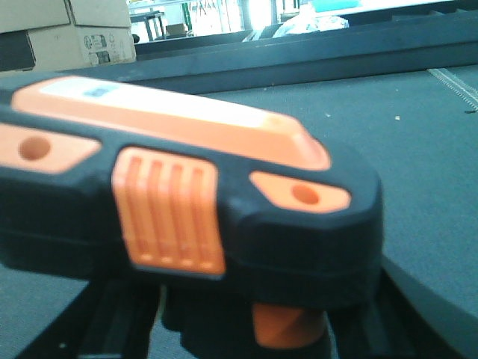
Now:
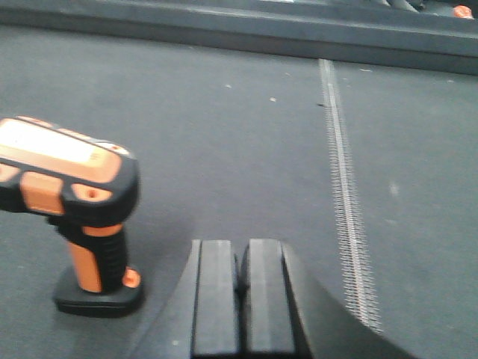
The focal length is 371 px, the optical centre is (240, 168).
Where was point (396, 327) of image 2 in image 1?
out of view
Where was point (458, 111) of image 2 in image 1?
out of view
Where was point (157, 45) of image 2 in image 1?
[225, 94]
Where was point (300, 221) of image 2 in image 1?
out of view
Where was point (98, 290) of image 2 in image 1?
out of view
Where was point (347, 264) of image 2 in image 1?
out of view
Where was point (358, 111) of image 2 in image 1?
out of view
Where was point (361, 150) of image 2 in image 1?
out of view
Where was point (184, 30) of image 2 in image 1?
[253, 71]
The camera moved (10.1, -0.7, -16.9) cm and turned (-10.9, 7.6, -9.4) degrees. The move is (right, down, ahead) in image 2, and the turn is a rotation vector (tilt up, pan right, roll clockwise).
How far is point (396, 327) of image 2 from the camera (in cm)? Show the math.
Match in image 1: out of view, so can't triangulate
Depth ≈ 35.1 cm
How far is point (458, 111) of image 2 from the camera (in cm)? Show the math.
Match in image 1: out of view, so can't triangulate
Depth ≈ 68.3 cm
